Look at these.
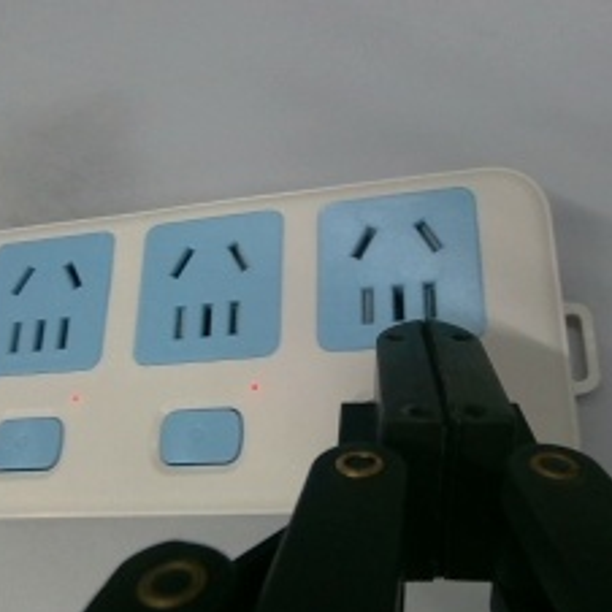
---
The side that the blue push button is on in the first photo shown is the left.
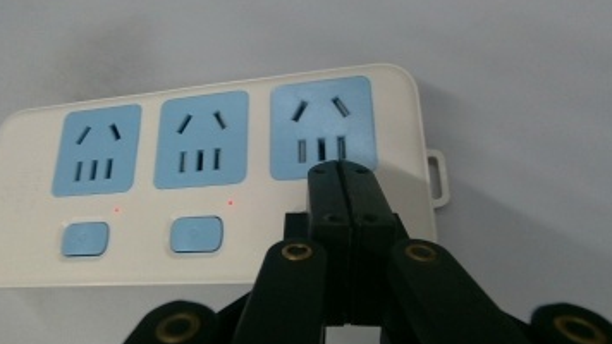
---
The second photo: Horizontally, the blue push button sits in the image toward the left.
